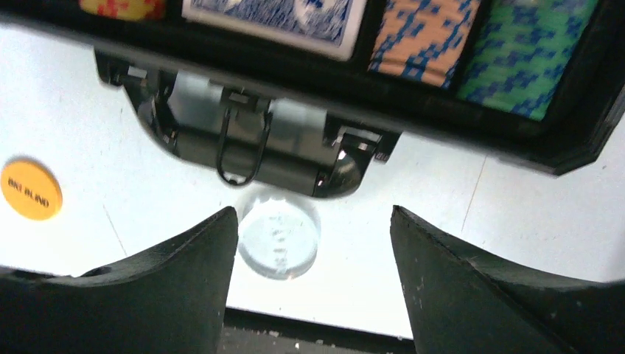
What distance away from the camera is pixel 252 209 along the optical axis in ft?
0.727

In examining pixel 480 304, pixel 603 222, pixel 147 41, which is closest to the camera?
pixel 480 304

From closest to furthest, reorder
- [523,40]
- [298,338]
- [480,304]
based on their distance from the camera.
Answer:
1. [480,304]
2. [523,40]
3. [298,338]

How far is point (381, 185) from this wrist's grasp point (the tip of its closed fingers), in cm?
7.0

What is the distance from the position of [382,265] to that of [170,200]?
158 millimetres

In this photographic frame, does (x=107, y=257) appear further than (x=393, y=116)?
Yes

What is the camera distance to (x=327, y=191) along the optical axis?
188 millimetres

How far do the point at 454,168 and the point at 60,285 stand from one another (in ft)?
0.633

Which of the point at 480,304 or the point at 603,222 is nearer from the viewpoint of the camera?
the point at 480,304

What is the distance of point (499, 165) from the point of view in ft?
0.622

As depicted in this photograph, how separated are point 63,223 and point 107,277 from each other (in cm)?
23.7

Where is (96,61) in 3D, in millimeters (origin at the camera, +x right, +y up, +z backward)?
(-111, 59, -159)

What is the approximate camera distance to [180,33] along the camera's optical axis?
15.7 centimetres

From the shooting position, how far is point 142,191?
0.230 metres

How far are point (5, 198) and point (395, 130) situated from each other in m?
0.301

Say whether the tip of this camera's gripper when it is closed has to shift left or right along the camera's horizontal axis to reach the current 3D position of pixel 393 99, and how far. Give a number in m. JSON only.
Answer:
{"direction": "right", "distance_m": 0.037}

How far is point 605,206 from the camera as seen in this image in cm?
18.9

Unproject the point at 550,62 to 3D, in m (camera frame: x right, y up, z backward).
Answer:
(0.097, 0.048, -0.130)

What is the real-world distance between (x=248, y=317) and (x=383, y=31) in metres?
0.225

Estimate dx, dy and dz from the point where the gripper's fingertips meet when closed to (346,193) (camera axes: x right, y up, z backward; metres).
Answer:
(0.019, 0.008, -0.040)

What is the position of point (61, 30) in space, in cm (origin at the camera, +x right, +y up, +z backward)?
(-12.2, 7.1, -15.1)

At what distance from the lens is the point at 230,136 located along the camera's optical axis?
0.609 feet

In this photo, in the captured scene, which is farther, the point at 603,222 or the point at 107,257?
the point at 107,257

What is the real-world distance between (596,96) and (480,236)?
104 millimetres

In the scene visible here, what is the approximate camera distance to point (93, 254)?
0.254 meters

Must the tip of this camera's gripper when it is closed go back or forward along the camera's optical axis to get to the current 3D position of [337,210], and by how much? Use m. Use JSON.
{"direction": "forward", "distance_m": 0.064}

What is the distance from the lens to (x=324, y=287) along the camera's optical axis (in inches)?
9.18
